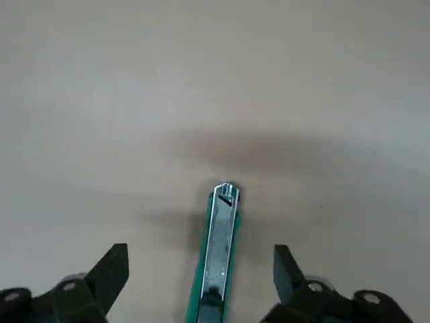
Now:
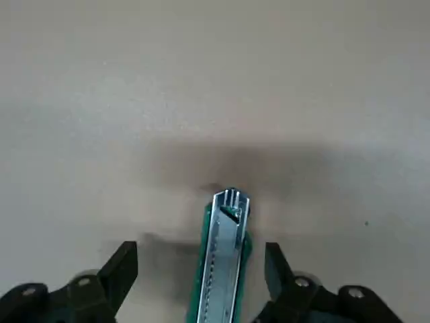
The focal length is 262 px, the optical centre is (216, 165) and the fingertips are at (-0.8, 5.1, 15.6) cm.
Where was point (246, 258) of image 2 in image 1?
[236, 229]
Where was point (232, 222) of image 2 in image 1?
[227, 205]
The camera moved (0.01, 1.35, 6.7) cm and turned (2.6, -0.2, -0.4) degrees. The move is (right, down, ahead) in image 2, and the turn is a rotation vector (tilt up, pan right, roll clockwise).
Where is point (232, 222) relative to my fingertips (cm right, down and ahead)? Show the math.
Match in image 1: (227, 205)
Lens distortion: small
Without the rotation = (227, 205) rotated by (-2.6, 0.2, 0.4) degrees = (228, 217)
Parallax in y = 217 - 222 = -5 px, too small to triangulate
Depth by eye ~ 15.1 cm
Right of the camera = (x - centre x) * depth / focal length = (232 - 216) * 15.1 / 262 = 0.9 cm
Down from the camera = (y - centre y) * depth / focal length = (222 - 165) * 15.1 / 262 = 3.3 cm
Offset = (right, down, depth) - fingertips = (0.9, 3.3, 15.1) - (-0.8, 5.1, 15.6) = (1.7, -1.8, -0.5) cm
Between the fingers? no
